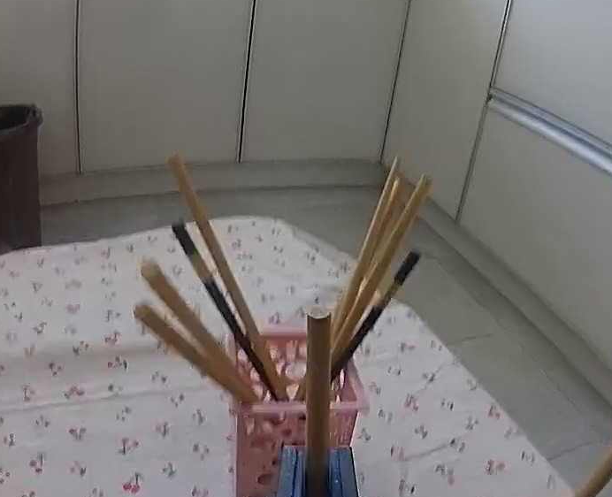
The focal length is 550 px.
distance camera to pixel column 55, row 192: 49.2 inches
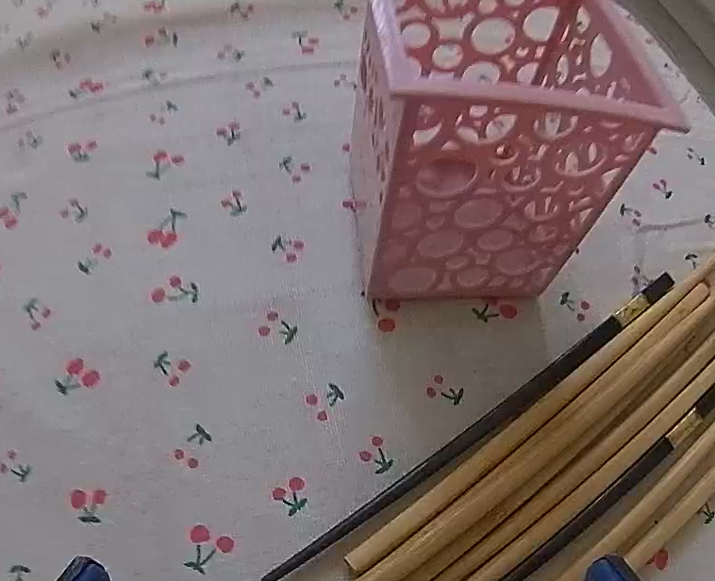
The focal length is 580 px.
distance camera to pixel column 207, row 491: 6.6 inches
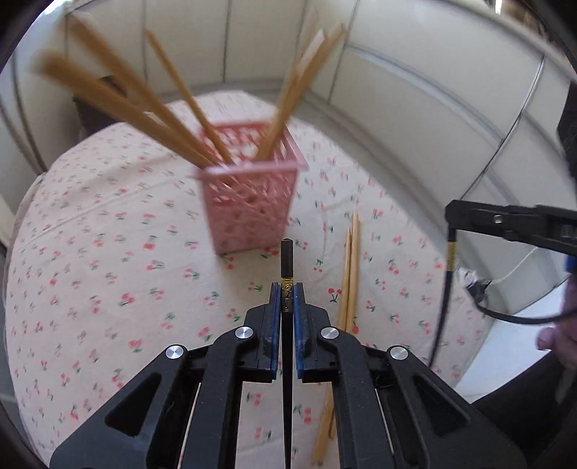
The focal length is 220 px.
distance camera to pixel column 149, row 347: 5.6 inches
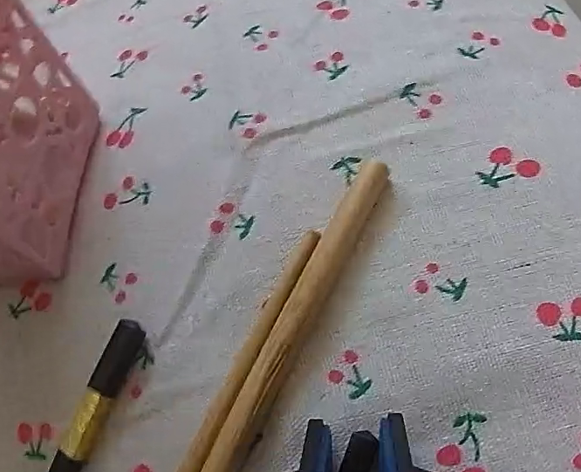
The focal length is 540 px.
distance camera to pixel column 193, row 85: 7.2 inches
